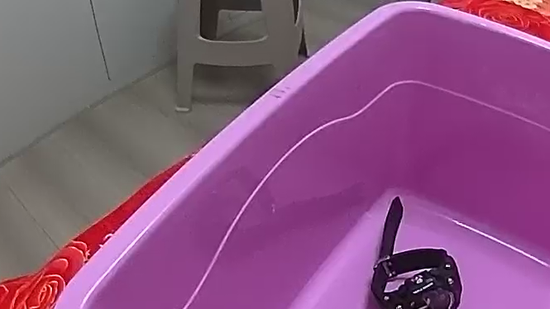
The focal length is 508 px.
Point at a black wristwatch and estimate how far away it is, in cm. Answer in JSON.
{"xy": [415, 293], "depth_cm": 35.5}
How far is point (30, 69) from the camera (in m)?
1.223
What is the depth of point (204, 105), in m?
1.458
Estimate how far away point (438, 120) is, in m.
0.415
